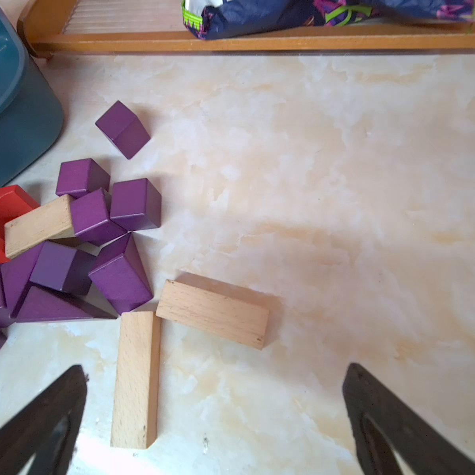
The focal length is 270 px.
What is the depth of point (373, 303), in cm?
17.2
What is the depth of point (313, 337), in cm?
17.3
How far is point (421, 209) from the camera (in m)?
0.185
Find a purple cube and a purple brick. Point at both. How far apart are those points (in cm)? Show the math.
Purple cube: pixel (84, 177), depth ~ 21.7 cm
Purple brick: pixel (119, 124), depth ~ 22.8 cm
Gap in the image plane ~ 5.0 cm
Depth gap = 22.8 - 21.7 = 1.1 cm
Total distance = sqrt(gap in the image plane**2 + depth gap**2) = sqrt(5.0**2 + 1.1**2) = 5.1 cm
